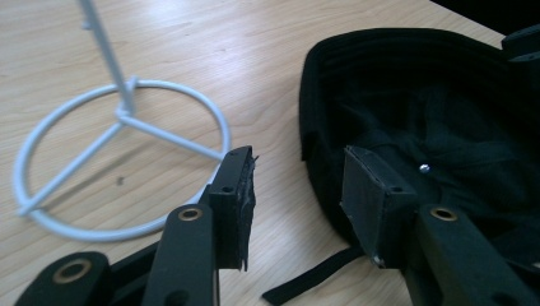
farther of the surface at [142, 256] and the surface at [24, 219]: surface at [24, 219]
the surface at [69, 153] → the surface at [308, 195] length (centimetres): 16.3
the surface at [355, 61] or the surface at [127, 97] farther away: surface at [355, 61]
the surface at [69, 153] camera depth (centimetres): 18.4
nearest to cam (the surface at [308, 195]|the surface at [391, 17]): surface at [308, 195]
est. distance the surface at [355, 61] to the surface at [24, 219] (centimetres): 23.5
the surface at [127, 97] to the surface at [142, 256] dist (centimetres): 12.7
